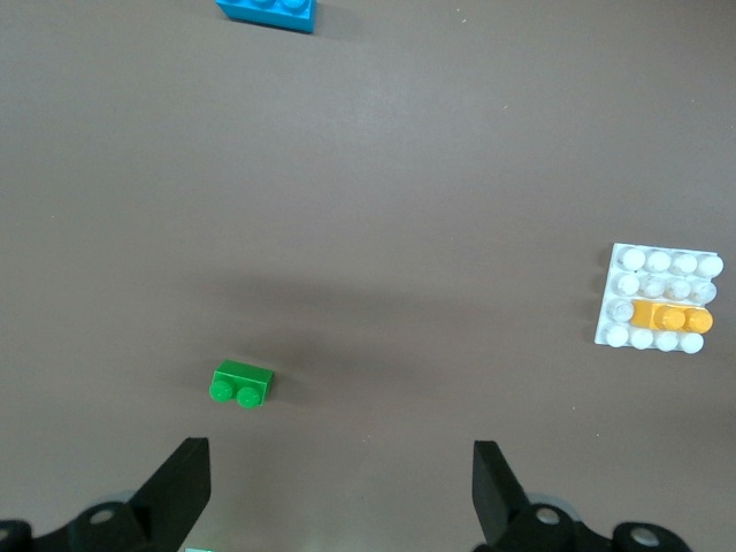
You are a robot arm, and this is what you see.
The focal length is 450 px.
Prompt: If the yellow block at (650, 315) were shoved to the right across the picture, would it head toward the edge or the middle?
Response: the edge

Prompt: If the frame were rotated by two half-turns, where would the green brick at (242, 382) sit relative to the yellow block at (650, 315), left or right?
Response: left

Prompt: After a horizontal flip (left swapped with right), which half of the image would the green brick at (242, 382) be in, left or right?
Response: right

